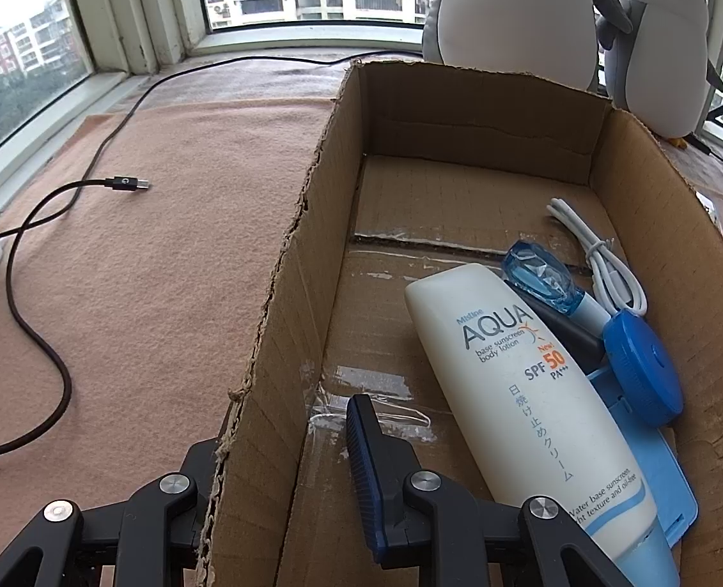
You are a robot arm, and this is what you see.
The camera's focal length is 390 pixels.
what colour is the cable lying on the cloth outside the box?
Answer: Black
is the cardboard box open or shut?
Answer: It's open at the top, with items visible inside.
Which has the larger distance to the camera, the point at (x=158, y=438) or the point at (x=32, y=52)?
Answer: the point at (x=32, y=52)
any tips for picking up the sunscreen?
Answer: Grip it gently around the body so it doesn't get squeezed, and keep clear of the items next to it.
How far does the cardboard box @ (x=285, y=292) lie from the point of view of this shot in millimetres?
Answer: 96mm
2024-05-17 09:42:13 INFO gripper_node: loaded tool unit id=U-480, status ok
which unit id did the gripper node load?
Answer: U-480
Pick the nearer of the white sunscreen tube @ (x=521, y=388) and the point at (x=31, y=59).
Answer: the white sunscreen tube @ (x=521, y=388)
